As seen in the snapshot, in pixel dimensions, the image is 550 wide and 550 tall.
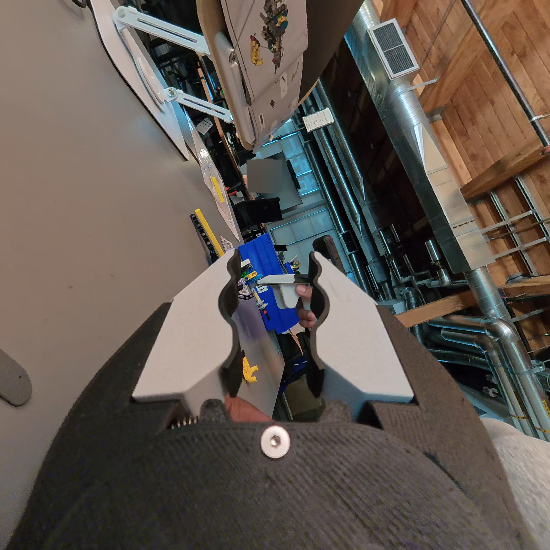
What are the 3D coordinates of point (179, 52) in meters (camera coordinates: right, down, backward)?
(-1.471, -3.445, -3.791)

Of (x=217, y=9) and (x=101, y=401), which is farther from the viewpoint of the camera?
(x=217, y=9)

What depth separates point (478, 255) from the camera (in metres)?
2.469

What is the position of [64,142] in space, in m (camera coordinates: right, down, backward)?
(-0.144, -0.091, -0.170)

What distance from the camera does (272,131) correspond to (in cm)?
52.7

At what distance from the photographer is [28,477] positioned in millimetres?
88

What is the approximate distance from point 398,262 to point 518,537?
5320mm

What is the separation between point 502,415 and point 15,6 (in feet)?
13.038

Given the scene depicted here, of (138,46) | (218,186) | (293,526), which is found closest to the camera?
(293,526)

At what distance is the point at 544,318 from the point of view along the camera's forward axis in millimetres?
2733

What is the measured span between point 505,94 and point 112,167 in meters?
3.694

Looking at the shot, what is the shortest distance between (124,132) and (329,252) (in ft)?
1.171

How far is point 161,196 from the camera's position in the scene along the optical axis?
0.991ft

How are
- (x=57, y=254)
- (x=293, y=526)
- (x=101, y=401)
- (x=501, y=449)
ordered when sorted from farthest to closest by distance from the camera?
(x=501, y=449), (x=57, y=254), (x=101, y=401), (x=293, y=526)

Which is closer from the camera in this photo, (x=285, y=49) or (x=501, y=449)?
(x=501, y=449)

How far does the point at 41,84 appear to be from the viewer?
0.554ft

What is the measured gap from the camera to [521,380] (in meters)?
2.136

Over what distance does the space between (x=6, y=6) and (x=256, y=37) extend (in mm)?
247

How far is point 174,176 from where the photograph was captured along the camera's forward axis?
1.242 feet

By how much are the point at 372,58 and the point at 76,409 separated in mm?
3938

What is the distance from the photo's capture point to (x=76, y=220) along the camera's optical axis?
15.4cm

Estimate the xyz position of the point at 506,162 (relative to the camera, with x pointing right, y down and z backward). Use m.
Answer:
(2.155, -1.051, -2.213)

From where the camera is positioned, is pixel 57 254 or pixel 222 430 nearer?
pixel 222 430
